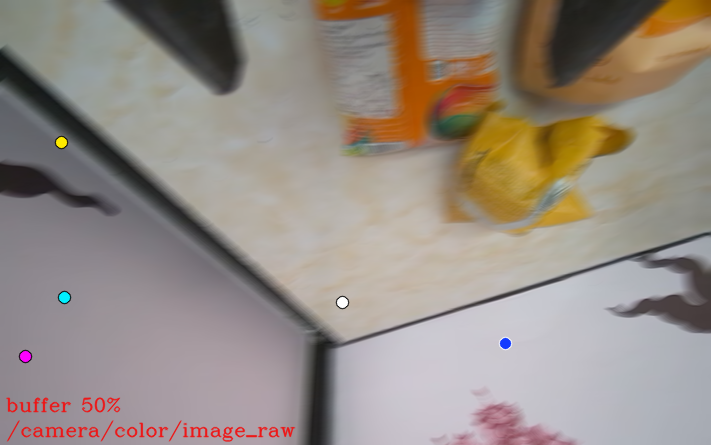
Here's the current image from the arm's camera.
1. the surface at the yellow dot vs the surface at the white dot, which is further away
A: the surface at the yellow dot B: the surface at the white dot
B
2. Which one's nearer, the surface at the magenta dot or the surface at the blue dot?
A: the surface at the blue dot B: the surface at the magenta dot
B
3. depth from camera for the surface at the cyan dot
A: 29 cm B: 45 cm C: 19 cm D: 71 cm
A
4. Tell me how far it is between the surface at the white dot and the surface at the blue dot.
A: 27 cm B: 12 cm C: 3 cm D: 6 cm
A
